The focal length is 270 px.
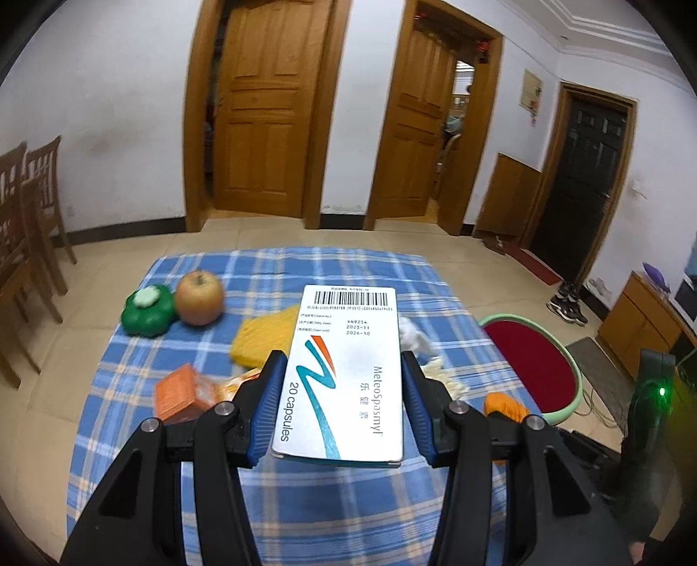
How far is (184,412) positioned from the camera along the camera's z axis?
0.537 ft

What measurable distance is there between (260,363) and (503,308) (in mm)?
1609

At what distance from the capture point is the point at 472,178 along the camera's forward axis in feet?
6.66

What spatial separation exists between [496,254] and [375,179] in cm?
128.8

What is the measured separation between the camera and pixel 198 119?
130.0cm

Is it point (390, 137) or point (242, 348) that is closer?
point (242, 348)

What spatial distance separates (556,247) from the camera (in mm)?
2144

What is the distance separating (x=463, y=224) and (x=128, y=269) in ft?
8.92

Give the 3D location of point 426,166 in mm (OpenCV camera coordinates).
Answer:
(775, -1160, 2299)

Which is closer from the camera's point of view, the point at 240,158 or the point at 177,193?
the point at 177,193

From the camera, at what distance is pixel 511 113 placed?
1.67 meters

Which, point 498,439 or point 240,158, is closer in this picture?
point 498,439

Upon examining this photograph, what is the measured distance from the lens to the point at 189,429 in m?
0.07

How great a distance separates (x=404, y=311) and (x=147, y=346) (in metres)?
0.37

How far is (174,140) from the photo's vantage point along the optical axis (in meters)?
1.27

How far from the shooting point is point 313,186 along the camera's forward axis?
1.78 m

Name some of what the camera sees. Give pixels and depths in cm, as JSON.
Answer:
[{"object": "capsule box", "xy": [349, 370], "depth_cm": 10.4}]

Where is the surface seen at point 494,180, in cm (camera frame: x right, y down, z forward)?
(138.0, -99.1, 205.6)
